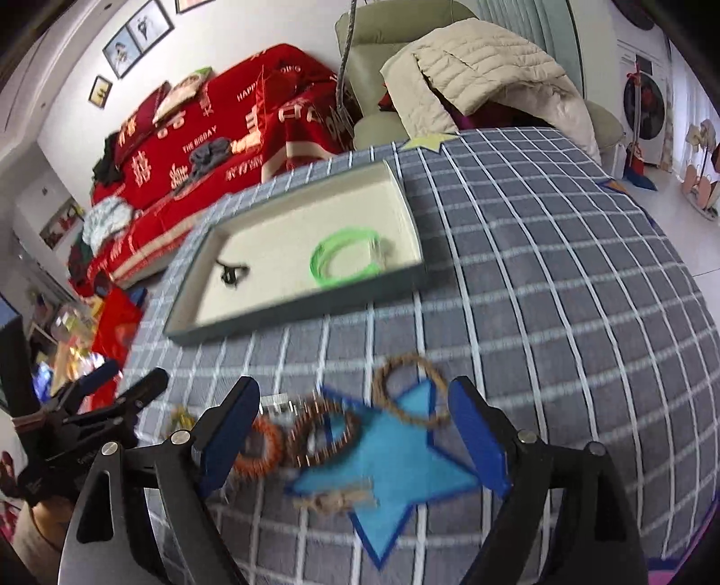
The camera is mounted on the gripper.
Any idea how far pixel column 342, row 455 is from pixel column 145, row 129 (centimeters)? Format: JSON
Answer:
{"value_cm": 221.7}
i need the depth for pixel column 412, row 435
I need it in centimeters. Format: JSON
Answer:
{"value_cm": 16.4}
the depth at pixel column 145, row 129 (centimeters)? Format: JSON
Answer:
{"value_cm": 121.0}
